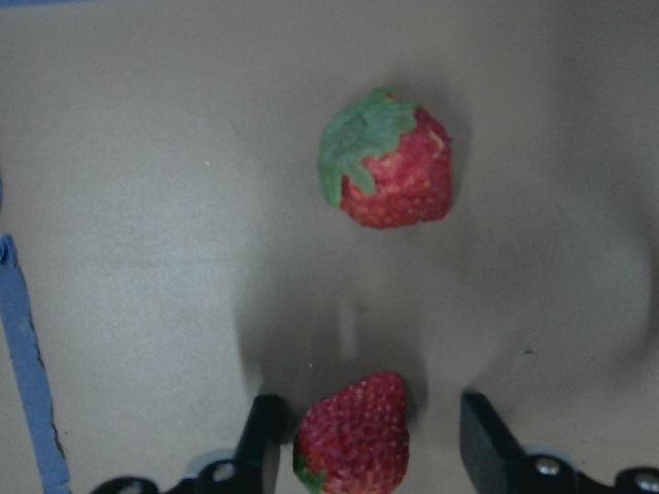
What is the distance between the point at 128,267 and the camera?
13.9 cm

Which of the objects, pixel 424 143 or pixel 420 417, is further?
pixel 420 417

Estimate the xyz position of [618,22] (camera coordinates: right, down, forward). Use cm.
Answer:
(7.3, -5.7, 12.0)

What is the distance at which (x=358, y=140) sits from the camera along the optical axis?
0.341ft

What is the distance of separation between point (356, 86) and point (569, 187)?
0.211ft

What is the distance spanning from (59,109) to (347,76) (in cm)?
7.8

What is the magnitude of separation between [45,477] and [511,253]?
165 millimetres

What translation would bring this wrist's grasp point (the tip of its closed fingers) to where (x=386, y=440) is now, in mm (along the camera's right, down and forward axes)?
(2, -7, -35)

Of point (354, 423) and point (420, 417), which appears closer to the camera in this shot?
point (354, 423)

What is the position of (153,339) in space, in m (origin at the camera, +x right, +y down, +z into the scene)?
(-0.053, 0.027, 0.144)

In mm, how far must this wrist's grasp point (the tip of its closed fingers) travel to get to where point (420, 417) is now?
20

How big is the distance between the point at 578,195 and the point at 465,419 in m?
0.074

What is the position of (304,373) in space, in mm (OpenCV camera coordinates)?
(-8, 38, 147)

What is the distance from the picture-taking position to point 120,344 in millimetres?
145

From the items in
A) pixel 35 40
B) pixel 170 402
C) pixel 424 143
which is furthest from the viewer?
pixel 170 402

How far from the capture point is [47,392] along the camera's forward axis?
14.9 centimetres

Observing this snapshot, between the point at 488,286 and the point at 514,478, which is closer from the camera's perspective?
the point at 514,478

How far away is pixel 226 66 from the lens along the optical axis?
0.124 m

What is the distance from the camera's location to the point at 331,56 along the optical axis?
124 millimetres

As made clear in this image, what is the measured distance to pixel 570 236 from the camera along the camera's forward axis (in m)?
0.134

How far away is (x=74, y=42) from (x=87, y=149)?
0.027 meters

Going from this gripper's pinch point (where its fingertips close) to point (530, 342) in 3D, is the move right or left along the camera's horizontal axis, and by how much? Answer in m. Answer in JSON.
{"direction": "right", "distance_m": 0.047}

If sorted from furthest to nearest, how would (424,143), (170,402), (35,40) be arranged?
(170,402) > (35,40) > (424,143)

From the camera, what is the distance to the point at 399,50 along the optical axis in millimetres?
123

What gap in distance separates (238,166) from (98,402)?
88 millimetres

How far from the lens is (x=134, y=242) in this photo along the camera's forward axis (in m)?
0.137
